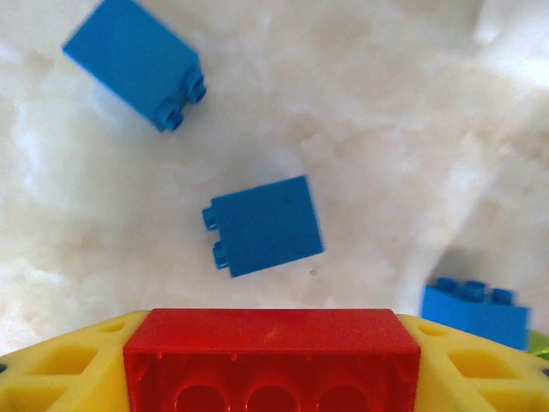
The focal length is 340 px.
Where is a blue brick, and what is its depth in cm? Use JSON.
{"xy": [469, 308], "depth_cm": 14.3}
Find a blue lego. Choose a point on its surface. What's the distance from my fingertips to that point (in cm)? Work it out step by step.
Where the fingertips would meet: at (271, 332), depth: about 9.4 cm
Blue lego: at (121, 45), depth: about 12.2 cm
Ahead = object depth - fingertip depth = 12.2 - 9.4 = 2.8 cm
Right of the fingertips: about -5.5 cm
Down from the fingertips: about -9.4 cm
Straight-line distance = sqrt(ahead^2 + right^2 + down^2) = sqrt(2.8^2 + (-5.5)^2 + (-9.4)^2) = 11.2 cm
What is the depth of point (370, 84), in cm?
16.6
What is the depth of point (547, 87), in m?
0.18
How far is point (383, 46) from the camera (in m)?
0.17
